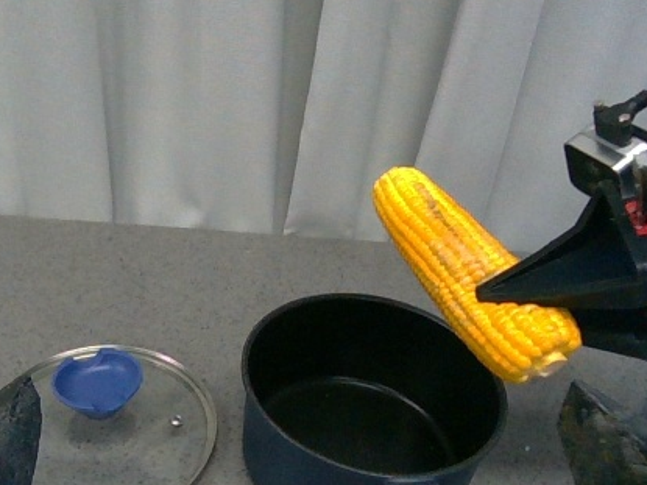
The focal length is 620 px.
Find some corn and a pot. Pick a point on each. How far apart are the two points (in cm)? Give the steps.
Corn: pixel (521, 342), depth ≈ 29.5 cm
Pot: pixel (374, 415), depth ≈ 47.9 cm
Offset in the image plane ≈ 7.9 cm
Depth offset = 47.9 - 29.5 = 18.4 cm
Straight-line distance = √(offset in the image plane² + depth offset²) = √(7.9² + 18.4²) = 20.0 cm
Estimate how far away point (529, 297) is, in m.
0.297
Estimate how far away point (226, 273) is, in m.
0.648
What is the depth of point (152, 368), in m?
0.518
